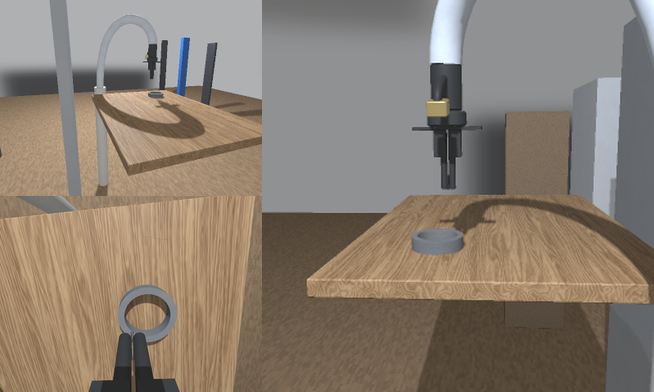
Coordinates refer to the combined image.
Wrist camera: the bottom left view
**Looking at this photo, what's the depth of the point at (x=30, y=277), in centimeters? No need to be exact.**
24 centimeters.

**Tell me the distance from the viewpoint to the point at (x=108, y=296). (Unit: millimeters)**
247 millimeters.

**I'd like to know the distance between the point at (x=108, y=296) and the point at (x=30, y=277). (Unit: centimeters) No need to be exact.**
13 centimeters.

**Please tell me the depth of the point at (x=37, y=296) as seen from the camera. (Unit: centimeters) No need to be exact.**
25 centimeters.

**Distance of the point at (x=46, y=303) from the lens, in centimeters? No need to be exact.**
25 centimeters.

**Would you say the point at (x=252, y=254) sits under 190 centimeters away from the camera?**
Yes.

